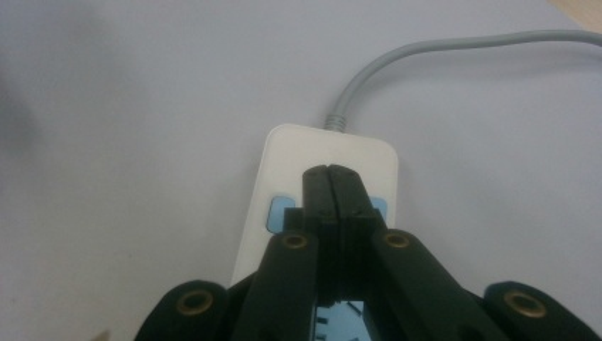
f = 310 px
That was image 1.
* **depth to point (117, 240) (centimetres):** 16.4
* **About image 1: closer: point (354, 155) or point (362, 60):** point (354, 155)
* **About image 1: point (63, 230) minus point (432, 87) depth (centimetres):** -4.6
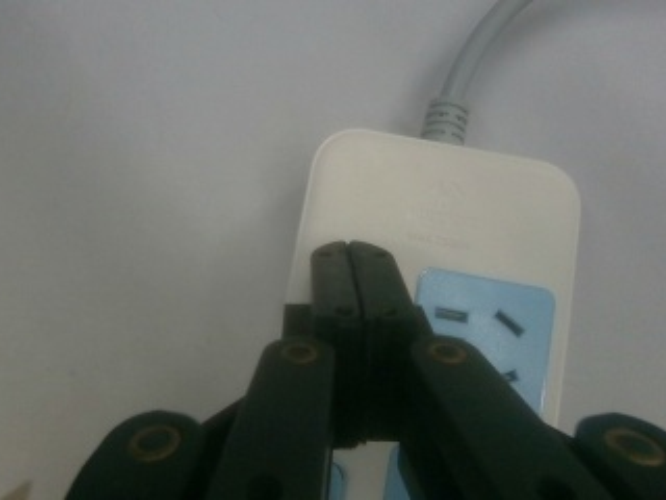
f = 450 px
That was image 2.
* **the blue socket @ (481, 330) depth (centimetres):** 11.0
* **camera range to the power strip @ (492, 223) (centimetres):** 11.4
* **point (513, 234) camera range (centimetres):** 11.4
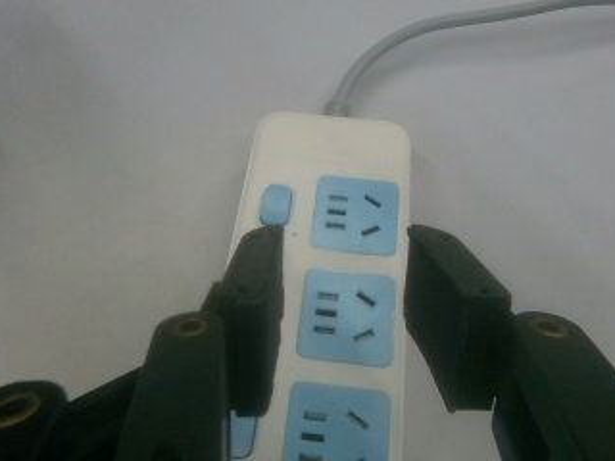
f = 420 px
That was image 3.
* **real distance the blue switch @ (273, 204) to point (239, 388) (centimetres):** 10.1
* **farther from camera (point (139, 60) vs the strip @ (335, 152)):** point (139, 60)
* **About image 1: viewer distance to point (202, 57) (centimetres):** 20.8
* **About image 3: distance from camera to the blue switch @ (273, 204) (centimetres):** 17.0
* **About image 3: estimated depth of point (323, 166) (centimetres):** 17.8
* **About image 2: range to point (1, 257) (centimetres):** 13.2
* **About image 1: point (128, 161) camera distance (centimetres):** 18.0
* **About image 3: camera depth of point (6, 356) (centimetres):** 17.4
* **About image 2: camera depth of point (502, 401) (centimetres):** 6.2
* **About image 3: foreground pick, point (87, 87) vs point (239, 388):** point (239, 388)
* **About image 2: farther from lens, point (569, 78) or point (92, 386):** point (569, 78)
